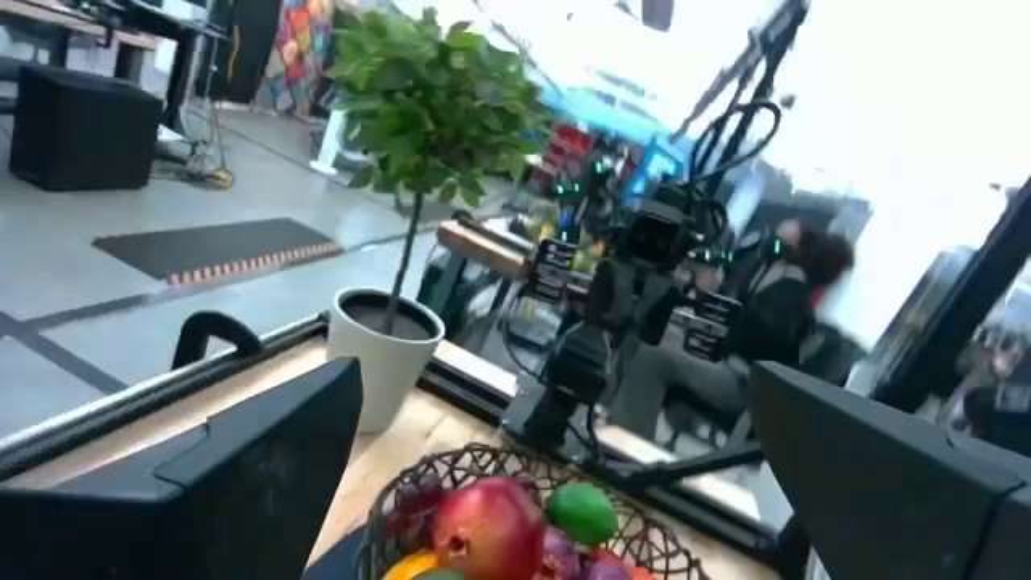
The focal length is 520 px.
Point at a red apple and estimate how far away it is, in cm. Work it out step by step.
Location: (488, 526)
Edge pixels: (434, 529), (545, 529)
Size in the image = 545 - 434 = 111 px
Physical size ~ 8.1 cm
Distance = focal length * physical size / size in the image = 520 * 8.1 / 111 = 37.9 cm
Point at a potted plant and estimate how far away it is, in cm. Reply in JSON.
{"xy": [445, 110], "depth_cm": 46.3}
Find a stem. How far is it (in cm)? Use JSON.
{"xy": [395, 290], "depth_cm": 61.2}
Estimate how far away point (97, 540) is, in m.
0.045
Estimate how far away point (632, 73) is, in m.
4.648
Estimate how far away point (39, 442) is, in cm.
42.9
